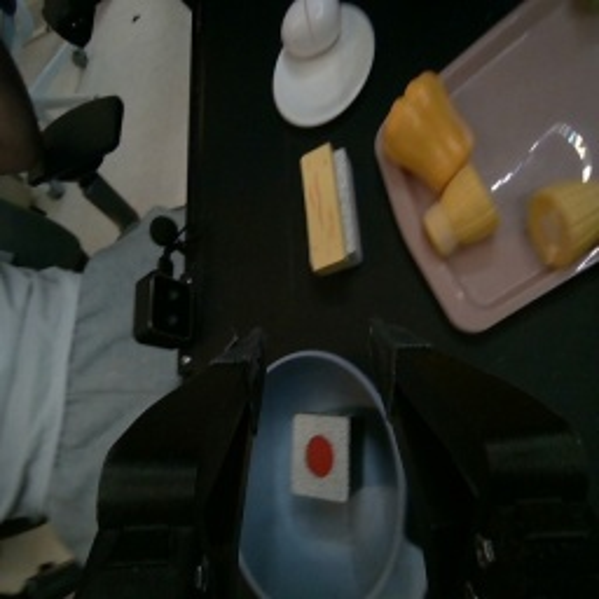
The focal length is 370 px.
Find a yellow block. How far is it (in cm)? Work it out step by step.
Location: (326, 209)
Edge pixels: (304, 211), (353, 206)
Apparent span = √((353 - 304)² + (211 - 206)²) = 49 px
Real span ≈ 3.9 cm
Distance = focal length × real span / apparent span = 370 × 3.9 / 49 = 29.4 cm
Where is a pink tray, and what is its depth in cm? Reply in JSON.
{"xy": [544, 176], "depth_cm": 25.1}
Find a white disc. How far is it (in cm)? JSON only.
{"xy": [319, 69], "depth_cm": 35.3}
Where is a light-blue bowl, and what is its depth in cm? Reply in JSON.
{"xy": [272, 504], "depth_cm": 27.5}
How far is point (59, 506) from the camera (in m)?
0.530
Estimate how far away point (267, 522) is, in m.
0.267
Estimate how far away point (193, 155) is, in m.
0.423
